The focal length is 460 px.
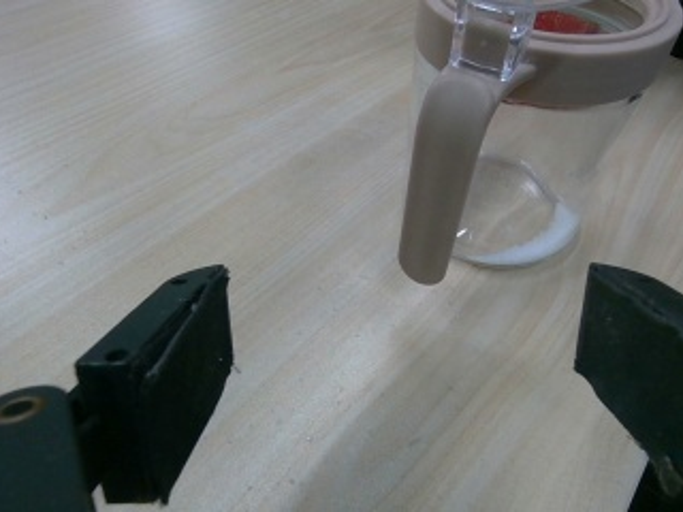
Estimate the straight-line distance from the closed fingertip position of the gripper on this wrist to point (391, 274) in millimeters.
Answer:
77

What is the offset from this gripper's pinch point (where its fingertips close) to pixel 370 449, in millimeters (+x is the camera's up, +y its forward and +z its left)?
(-53, 32, 7)

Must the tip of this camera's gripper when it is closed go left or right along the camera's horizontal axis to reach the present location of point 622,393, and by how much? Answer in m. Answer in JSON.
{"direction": "right", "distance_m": 0.034}

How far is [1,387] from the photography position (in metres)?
0.161

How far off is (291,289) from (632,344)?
130mm

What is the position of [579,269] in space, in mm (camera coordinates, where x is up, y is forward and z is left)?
(-6, 188, -100)

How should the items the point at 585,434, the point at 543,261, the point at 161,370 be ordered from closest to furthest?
the point at 161,370 < the point at 585,434 < the point at 543,261

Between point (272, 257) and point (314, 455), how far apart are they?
3.29 inches

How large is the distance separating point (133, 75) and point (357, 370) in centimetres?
24.3

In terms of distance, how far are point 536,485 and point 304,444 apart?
72mm

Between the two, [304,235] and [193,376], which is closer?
[193,376]

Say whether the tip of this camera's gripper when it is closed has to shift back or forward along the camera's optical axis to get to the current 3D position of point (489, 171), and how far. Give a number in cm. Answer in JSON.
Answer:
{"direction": "forward", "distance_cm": 4.1}

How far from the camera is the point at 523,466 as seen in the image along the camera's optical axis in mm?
140

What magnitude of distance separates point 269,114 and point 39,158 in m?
0.118

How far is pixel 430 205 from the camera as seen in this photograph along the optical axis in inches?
5.22

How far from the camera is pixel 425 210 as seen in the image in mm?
134

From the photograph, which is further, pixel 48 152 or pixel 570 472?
pixel 48 152

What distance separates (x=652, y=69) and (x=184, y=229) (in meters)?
0.182

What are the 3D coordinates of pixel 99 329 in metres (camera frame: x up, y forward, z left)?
(-0.027, 0.175, 0.089)

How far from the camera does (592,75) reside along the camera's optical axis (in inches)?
4.71

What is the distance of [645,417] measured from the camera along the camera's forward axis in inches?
2.88

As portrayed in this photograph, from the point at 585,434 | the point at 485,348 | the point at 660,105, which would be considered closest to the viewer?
the point at 585,434

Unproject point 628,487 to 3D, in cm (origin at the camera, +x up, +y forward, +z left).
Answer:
(-7.0, 13.4, -8.7)

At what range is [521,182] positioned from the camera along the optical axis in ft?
0.513

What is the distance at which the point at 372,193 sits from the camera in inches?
8.72

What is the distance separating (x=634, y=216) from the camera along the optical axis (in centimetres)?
20.8

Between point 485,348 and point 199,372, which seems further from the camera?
point 485,348
